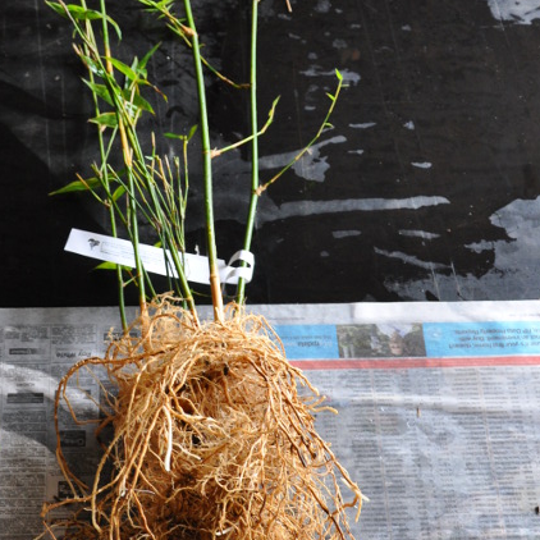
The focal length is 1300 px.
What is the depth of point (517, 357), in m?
1.071
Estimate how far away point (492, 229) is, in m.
1.102
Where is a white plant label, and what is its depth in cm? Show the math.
Pixel: (158, 257)
Opposite edges: (65, 243), (252, 273)
Apparent size = sqrt((252 - 65)^2 + (273 - 243)^2) = 189 px
Real size: about 15.7 cm
Distance from the camera = focal length * real size / apparent size = 1300 * 15.7 / 189 = 108.0 cm
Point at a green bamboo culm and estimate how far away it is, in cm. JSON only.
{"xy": [126, 79], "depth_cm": 110.4}
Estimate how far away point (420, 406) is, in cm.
105.7
